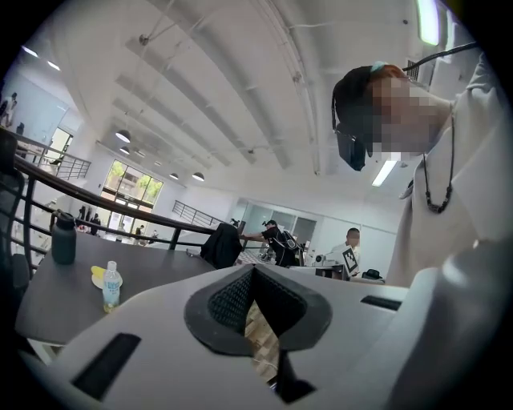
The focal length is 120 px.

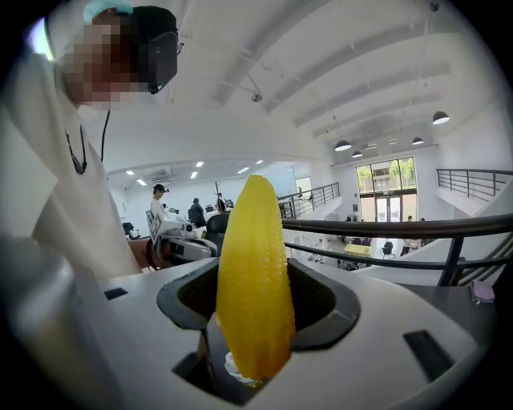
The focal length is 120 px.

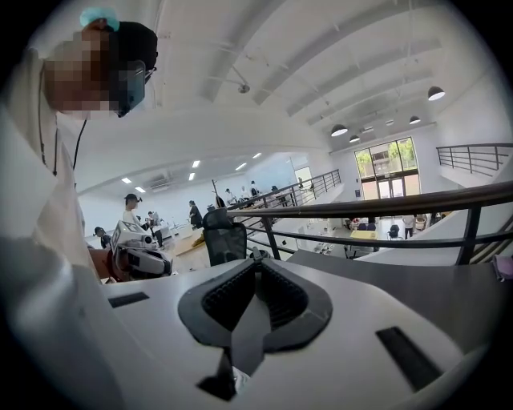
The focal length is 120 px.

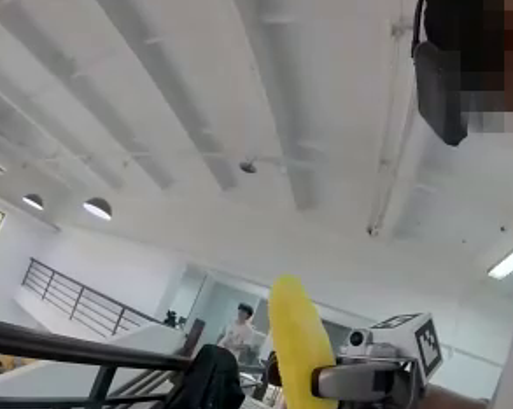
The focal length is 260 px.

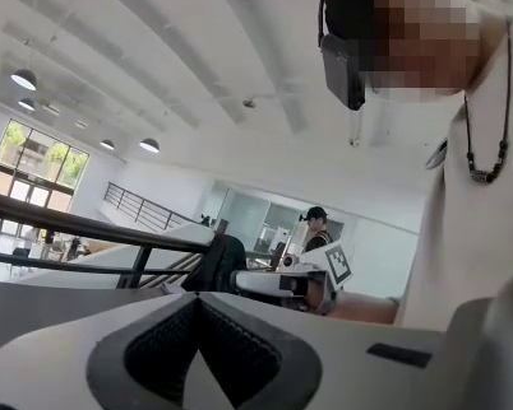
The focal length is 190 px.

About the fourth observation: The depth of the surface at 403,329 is 24 centimeters.
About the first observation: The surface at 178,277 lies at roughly 55 centimeters from the camera.
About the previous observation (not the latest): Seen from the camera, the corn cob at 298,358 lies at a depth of 19 centimeters.
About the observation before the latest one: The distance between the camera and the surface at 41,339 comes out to 51 centimeters.
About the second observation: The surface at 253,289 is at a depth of 8 centimeters.
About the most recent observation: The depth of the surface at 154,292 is 75 centimeters.
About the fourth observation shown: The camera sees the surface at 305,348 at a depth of 19 centimeters.
